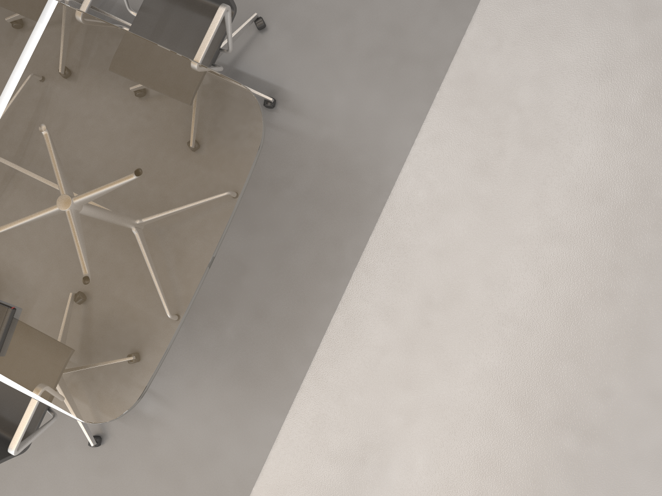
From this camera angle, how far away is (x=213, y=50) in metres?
2.40

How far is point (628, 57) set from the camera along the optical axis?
2.56 metres

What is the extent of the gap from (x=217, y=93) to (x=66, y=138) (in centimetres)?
60

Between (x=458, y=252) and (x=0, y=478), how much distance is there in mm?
2447

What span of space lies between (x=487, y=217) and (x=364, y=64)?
0.93 m

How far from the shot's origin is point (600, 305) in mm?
2465

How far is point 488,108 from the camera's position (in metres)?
2.63

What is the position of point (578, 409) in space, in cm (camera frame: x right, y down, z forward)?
(105, 69, 243)

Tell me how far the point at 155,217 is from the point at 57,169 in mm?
434

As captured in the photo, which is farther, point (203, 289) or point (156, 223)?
point (203, 289)

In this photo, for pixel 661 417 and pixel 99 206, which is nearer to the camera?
pixel 99 206

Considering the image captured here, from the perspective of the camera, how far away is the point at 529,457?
2.44m

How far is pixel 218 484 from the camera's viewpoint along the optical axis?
2.62 m

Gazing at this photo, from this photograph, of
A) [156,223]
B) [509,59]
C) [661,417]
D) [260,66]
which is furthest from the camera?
[260,66]

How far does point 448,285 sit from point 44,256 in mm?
1648

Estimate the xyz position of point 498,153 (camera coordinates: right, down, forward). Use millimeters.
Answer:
(761, -430, 2601)

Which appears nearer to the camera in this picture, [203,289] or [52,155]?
[52,155]

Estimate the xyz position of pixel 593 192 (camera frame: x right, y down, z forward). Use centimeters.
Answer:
(115, -24, 252)

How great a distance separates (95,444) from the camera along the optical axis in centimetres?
267

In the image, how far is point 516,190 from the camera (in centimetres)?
257

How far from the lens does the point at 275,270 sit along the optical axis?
8.83ft

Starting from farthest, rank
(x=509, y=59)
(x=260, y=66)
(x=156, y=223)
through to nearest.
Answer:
(x=260, y=66) > (x=509, y=59) > (x=156, y=223)

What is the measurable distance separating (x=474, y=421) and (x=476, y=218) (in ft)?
2.93
